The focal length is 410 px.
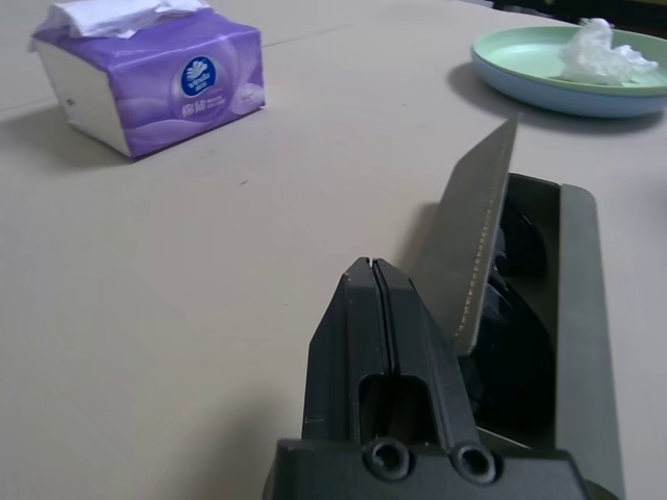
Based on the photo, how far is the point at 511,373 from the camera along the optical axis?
0.141 meters

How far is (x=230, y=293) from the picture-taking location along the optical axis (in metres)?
0.189

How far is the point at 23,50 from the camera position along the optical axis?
0.416 m

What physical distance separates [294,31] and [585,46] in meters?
0.323

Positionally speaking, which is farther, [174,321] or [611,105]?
[611,105]

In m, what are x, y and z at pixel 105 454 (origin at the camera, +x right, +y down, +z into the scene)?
(-0.076, 0.067, 0.135)

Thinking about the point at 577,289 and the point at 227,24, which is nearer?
the point at 577,289

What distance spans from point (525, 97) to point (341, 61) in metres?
0.189

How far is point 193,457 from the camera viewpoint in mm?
136

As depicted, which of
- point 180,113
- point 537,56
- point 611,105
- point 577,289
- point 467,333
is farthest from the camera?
point 537,56

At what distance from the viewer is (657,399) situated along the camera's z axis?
6.17 inches

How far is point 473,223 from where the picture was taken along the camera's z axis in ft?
0.476

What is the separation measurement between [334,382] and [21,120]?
0.349 metres

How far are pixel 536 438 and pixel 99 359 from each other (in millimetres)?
160

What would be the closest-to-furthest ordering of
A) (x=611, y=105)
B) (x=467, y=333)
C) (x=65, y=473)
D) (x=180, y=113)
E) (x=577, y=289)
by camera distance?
(x=467, y=333), (x=65, y=473), (x=577, y=289), (x=180, y=113), (x=611, y=105)

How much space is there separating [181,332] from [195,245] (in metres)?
0.056

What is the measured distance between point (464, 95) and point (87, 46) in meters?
0.297

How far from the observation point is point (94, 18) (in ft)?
0.791

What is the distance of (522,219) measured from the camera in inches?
7.91

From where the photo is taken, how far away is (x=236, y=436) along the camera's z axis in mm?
142

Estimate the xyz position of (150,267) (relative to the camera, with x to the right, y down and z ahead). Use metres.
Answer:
(-0.089, 0.006, 0.199)

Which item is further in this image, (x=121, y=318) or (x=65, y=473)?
(x=121, y=318)

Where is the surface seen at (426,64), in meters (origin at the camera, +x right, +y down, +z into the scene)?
(0.099, -0.202, 0.431)
